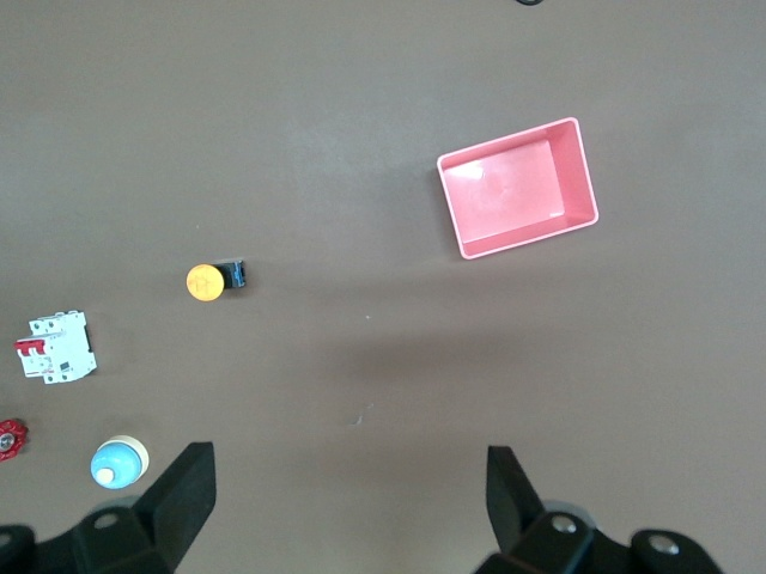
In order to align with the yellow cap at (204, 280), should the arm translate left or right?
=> Left.
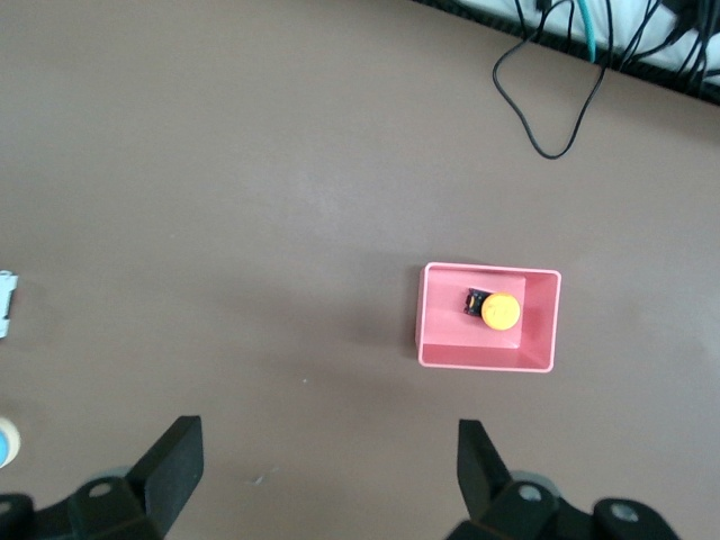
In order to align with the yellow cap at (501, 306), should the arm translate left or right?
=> Right.
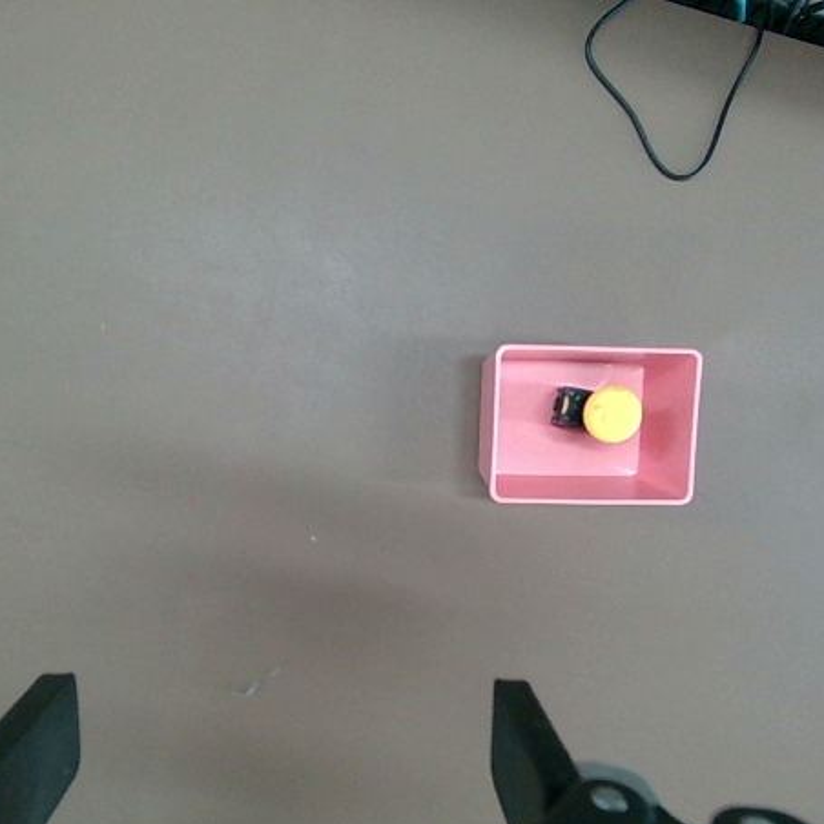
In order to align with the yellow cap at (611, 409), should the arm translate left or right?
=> Right.
